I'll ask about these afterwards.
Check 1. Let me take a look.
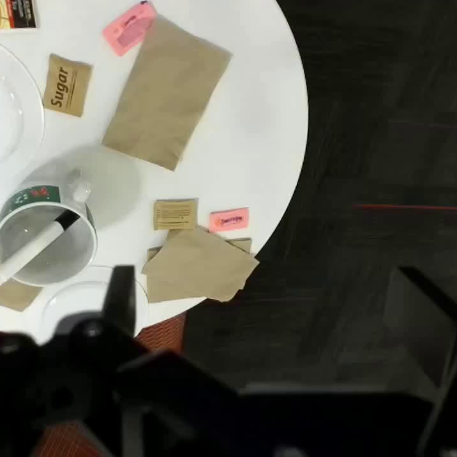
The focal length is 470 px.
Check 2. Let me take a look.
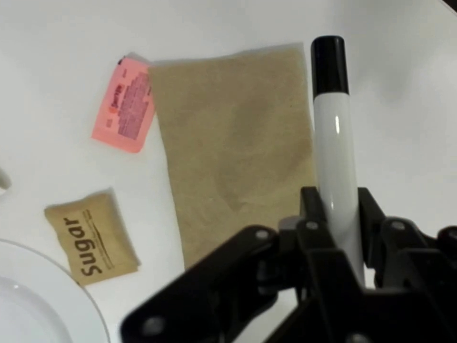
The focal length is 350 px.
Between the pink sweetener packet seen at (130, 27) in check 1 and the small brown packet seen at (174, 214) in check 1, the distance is 26cm.
